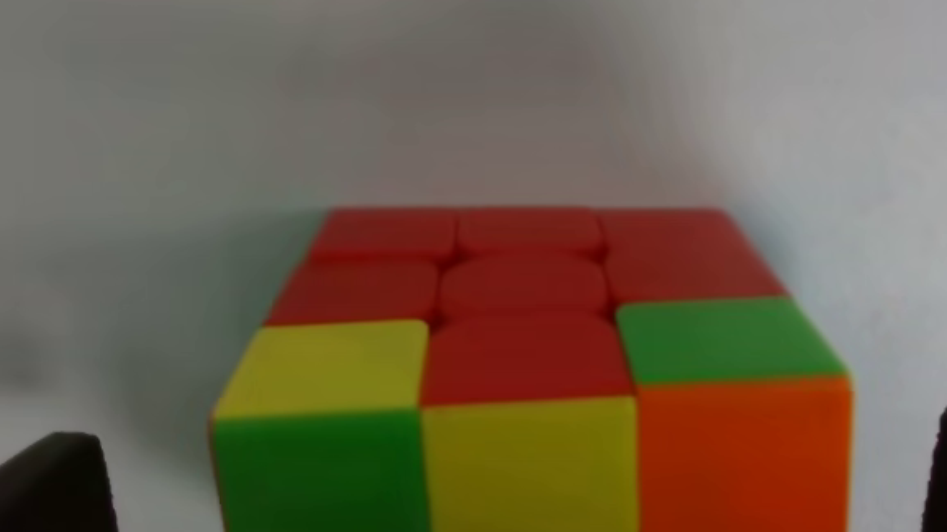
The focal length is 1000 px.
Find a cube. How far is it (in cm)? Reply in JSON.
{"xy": [315, 411], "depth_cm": 8.3}
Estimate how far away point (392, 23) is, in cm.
12.7
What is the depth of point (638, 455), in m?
0.085
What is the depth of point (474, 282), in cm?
10.8
